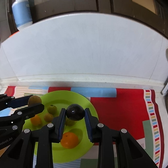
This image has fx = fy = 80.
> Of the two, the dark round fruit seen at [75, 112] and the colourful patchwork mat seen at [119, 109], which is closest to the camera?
the dark round fruit
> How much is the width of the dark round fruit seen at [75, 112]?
2.5 cm
